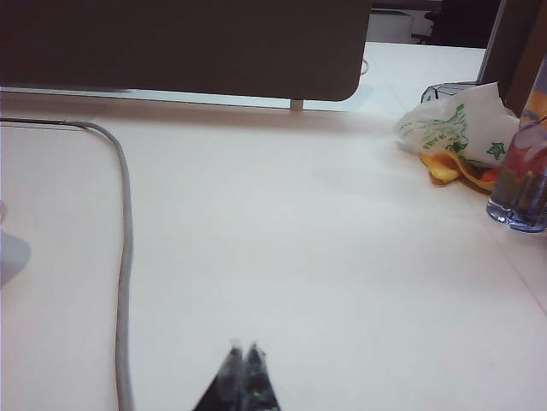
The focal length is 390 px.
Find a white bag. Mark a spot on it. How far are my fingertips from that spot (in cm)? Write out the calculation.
Where the fingertips would meet: pixel (242, 355), depth ≈ 9.6 cm
White bag: pixel (470, 124), depth ≈ 44.9 cm
Ahead = object depth - fingertip depth = 44.9 - 9.6 = 35.3 cm
Right of the fingertips ≈ 23.0 cm
Down from the fingertips ≈ -12.9 cm
Distance = √(ahead² + right² + down²) = √(35.3² + 23.0² + (-12.9)²) = 44.1 cm
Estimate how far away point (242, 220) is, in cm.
38.9
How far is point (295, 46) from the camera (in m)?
0.599
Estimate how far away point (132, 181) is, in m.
0.447
